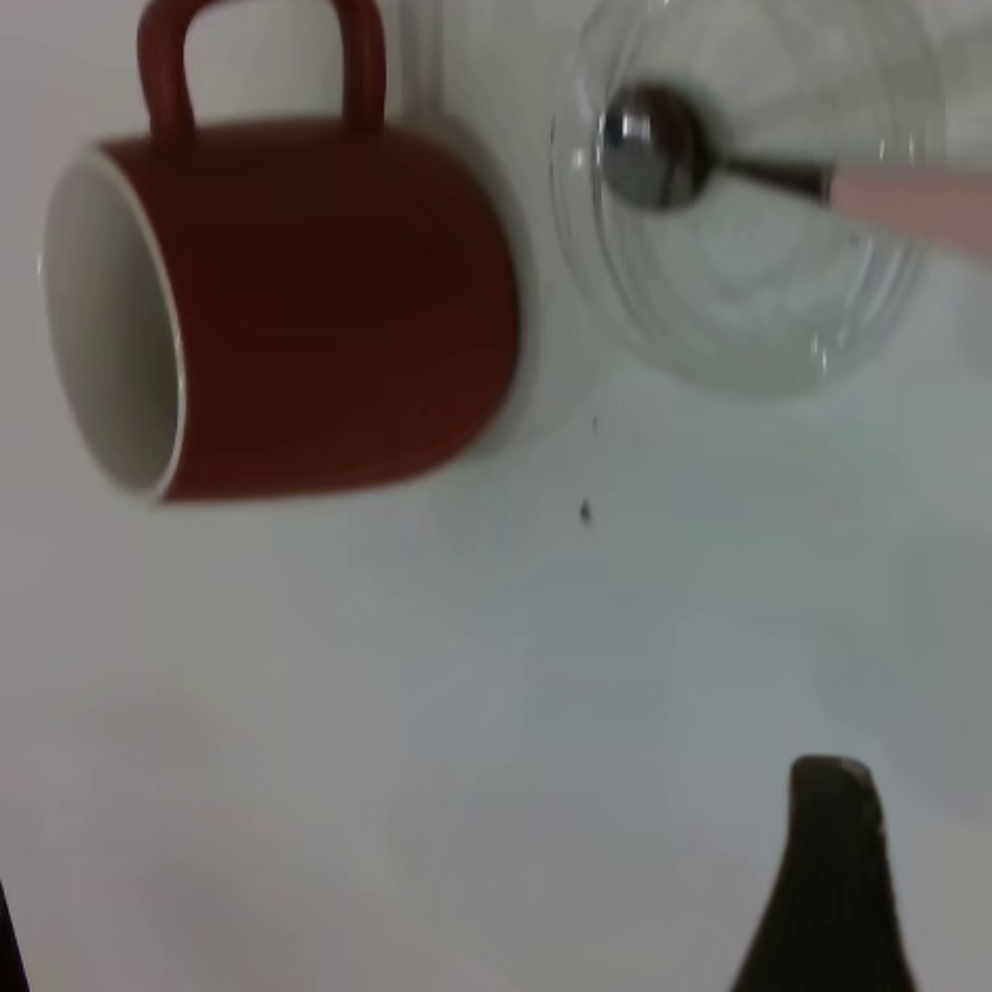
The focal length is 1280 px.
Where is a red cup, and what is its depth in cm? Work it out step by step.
Pixel: (319, 307)
Edge pixels: (40, 259), (497, 209)
Span in the image = √((497 − 40)² + (259 − 209)²) = 460 px
Actual span ≈ 10.8 cm
Distance from the camera = focal length × actual span / span in the image = 1280 × 10.8 / 460 = 30.1 cm
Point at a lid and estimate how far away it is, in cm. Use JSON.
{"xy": [739, 328], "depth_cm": 26.8}
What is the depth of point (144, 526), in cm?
52.6
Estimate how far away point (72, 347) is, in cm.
31.1
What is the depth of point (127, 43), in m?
0.448
